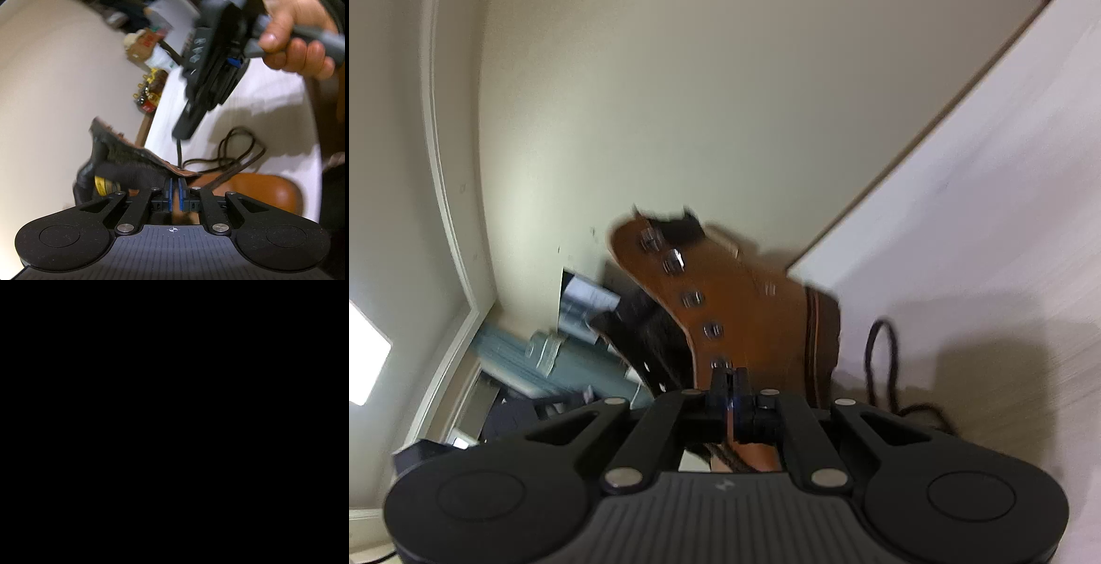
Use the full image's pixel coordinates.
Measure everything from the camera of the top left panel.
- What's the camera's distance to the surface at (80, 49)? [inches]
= 53.9
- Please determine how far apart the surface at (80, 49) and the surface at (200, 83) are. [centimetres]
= 186.1
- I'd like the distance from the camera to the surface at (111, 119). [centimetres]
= 163.9
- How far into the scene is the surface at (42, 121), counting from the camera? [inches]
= 43.5
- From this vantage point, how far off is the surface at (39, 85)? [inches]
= 42.0
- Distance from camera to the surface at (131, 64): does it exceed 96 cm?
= Yep.
